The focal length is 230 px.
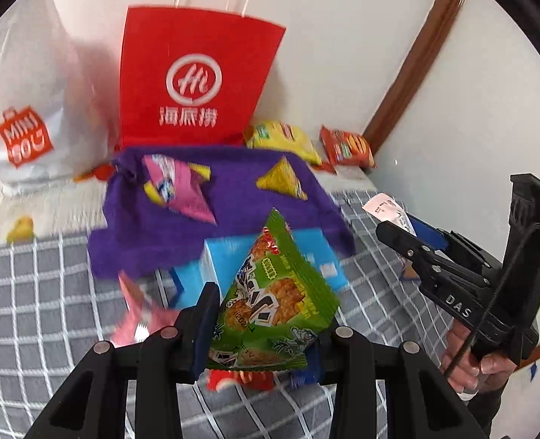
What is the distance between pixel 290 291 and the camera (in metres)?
0.081

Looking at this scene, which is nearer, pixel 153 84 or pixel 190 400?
pixel 190 400

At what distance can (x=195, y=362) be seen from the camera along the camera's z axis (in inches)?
2.46

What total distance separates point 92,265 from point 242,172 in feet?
0.955

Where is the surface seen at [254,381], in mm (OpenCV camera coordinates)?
(-14, 166, 196)

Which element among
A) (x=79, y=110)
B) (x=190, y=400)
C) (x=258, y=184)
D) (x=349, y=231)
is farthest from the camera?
(x=258, y=184)

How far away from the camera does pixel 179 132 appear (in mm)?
347

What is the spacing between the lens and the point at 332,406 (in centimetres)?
19.5

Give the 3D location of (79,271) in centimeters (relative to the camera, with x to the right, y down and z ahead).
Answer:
(-22.2, 5.9, 19.7)

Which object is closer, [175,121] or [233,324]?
[233,324]

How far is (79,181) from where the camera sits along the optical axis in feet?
0.911

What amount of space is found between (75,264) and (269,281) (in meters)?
0.256

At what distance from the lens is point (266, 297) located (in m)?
0.087

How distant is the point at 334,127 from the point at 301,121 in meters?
0.121

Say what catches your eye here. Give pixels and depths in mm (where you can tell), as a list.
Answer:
- green snack bag [273,303]: 83 mm
- checked bed cover [34,288]

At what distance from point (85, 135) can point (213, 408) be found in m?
0.394

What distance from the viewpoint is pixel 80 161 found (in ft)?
0.873

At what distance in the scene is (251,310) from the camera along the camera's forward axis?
0.291ft
